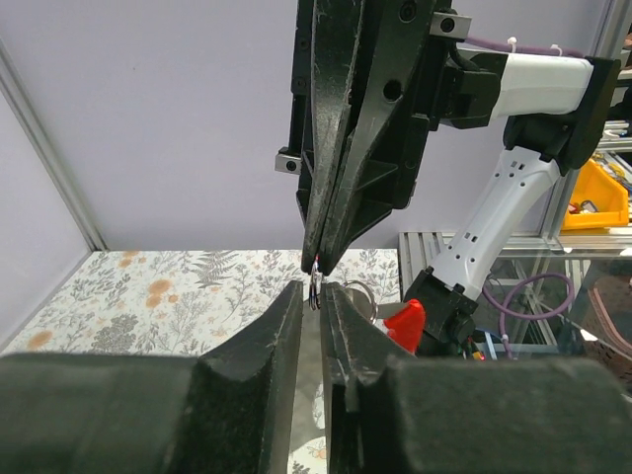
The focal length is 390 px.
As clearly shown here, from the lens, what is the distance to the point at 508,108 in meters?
0.348

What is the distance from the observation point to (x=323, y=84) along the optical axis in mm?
160

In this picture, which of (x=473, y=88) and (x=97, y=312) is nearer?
(x=473, y=88)

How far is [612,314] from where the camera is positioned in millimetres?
613

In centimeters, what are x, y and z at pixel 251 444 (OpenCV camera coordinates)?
(-1.0, 2.9, 5.4)

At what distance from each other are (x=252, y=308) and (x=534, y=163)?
1.635 ft

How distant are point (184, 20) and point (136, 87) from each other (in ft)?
0.525

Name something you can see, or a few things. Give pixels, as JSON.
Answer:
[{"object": "keyring", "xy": [314, 286]}]

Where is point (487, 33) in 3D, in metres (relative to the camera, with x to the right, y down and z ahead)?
(0.266, -0.329, 0.597)

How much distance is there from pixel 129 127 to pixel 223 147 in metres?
0.191

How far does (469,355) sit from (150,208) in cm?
72.2

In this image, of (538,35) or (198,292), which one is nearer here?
(538,35)

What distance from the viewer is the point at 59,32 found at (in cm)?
66.6

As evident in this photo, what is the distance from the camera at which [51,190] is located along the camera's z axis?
0.824m

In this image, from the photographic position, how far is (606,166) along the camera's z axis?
97.4 cm

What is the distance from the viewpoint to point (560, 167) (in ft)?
1.521

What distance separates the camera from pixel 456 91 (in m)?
0.271

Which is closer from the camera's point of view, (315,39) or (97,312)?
(315,39)
